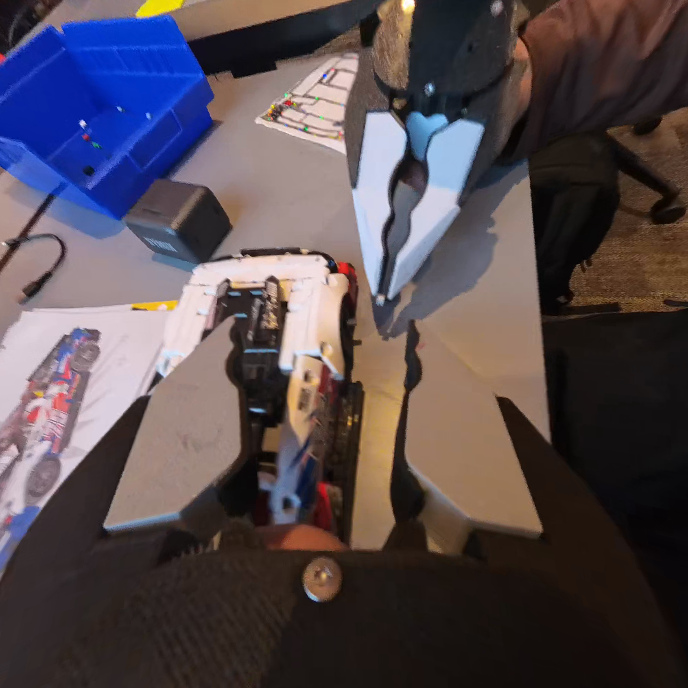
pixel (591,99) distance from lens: 0.256 meters
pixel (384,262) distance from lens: 0.204 meters
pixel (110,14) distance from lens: 0.480 meters
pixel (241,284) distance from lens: 0.223 meters
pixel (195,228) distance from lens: 0.289 meters
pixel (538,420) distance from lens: 0.196 meters
